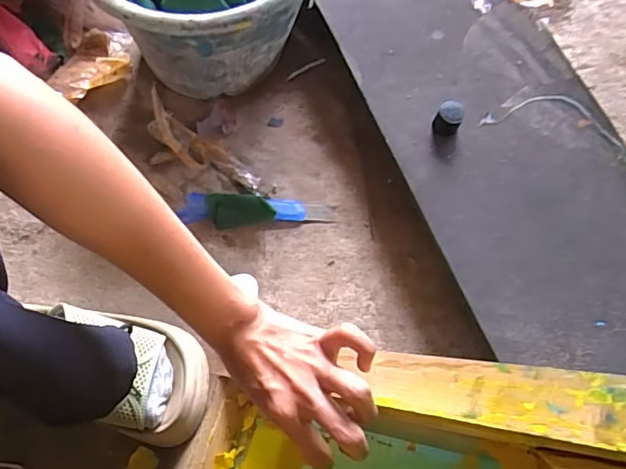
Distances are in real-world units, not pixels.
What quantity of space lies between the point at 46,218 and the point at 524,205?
422mm

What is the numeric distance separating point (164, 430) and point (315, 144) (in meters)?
0.345

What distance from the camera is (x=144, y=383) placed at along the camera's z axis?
41.3 centimetres

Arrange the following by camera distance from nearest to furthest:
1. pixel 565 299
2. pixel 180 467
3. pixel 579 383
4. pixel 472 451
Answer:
pixel 579 383
pixel 472 451
pixel 180 467
pixel 565 299

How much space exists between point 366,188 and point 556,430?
0.344 meters

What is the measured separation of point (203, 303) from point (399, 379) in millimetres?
136

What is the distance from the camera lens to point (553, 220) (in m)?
0.523

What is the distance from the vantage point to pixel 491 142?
550 millimetres

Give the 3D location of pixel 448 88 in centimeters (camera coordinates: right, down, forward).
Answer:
(13.1, -14.4, 57.1)

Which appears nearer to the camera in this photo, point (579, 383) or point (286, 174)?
point (579, 383)

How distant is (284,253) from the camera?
0.538 meters

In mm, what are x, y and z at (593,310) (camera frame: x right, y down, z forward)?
(238, 69, 490)

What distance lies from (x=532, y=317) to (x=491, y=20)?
0.322m

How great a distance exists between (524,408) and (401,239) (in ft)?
0.934

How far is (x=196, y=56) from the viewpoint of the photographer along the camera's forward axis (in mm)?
517

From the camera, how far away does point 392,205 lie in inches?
22.58

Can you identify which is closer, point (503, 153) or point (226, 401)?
point (226, 401)

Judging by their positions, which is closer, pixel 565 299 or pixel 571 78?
pixel 565 299

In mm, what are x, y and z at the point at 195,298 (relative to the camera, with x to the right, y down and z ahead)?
(-78, 42, 335)

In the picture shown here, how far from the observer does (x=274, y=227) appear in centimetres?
54.5

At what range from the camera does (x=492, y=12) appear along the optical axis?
612mm

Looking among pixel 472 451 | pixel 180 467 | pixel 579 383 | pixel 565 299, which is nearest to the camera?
pixel 579 383

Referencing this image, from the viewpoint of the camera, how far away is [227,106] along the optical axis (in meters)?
0.611
